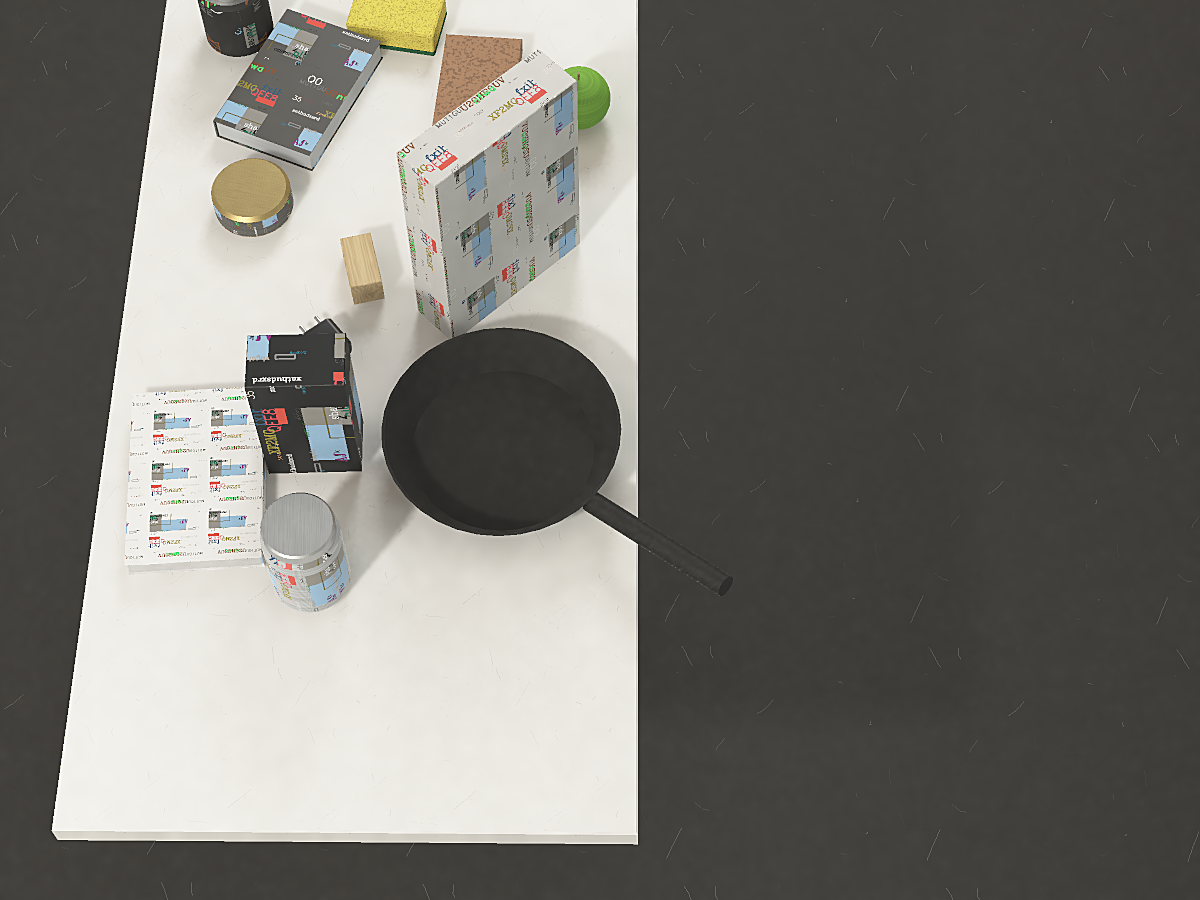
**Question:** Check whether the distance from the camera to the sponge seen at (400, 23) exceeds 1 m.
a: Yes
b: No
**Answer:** a: Yes

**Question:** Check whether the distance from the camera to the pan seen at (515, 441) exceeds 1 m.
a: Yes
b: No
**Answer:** a: Yes

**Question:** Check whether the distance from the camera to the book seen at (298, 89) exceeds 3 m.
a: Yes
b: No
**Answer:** b: No

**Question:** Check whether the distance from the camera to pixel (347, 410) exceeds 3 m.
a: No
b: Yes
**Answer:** a: No

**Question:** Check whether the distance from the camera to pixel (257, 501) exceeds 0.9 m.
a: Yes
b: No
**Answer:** a: Yes

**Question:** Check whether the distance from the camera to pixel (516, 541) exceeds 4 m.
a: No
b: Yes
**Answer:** a: No

